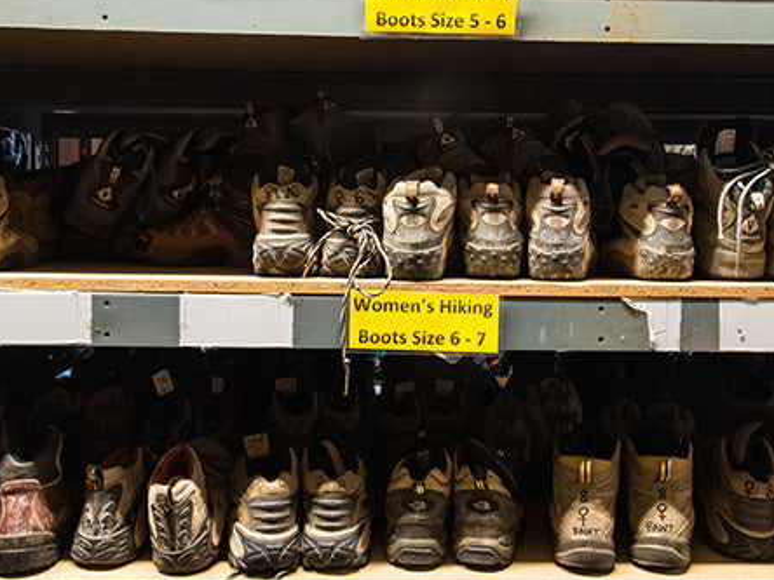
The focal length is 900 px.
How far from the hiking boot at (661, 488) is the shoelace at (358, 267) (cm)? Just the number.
41.8

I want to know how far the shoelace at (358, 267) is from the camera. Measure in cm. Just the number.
94.9

